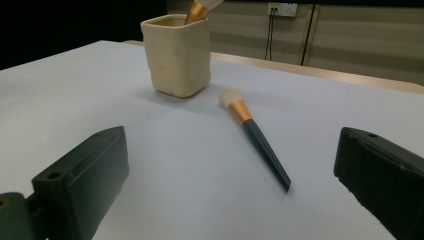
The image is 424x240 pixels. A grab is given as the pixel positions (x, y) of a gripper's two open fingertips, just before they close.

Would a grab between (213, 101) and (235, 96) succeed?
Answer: No

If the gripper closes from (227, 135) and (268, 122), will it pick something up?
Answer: Yes

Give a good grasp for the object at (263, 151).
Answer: [[237, 136], [264, 129]]

